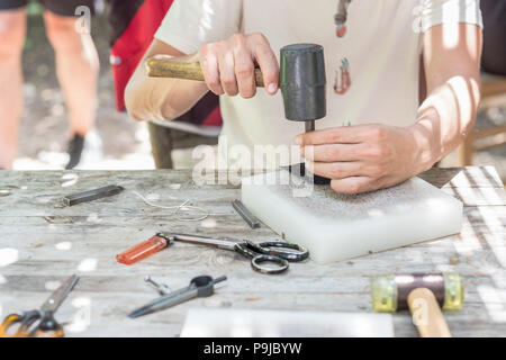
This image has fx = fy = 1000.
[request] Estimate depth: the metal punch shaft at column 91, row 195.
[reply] 129 cm.
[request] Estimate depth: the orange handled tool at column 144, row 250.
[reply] 113 cm.
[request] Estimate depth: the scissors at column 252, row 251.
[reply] 112 cm.
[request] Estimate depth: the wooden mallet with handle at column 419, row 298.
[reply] 100 cm.
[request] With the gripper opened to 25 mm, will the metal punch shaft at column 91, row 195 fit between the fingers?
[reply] yes
